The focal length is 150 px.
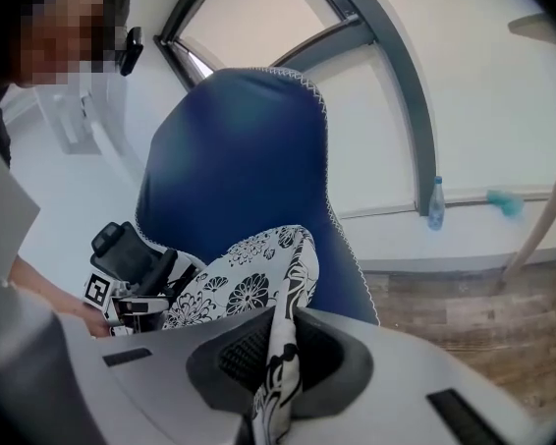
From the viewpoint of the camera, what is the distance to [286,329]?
0.084m

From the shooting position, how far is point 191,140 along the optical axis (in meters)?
0.239

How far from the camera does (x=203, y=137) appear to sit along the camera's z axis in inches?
9.07

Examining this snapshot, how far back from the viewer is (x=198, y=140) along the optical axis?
235mm

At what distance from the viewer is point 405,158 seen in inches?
18.97

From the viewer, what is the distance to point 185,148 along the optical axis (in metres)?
0.247

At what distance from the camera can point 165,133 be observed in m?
0.244

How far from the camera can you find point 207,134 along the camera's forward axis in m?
0.227

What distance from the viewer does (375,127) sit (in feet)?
1.571
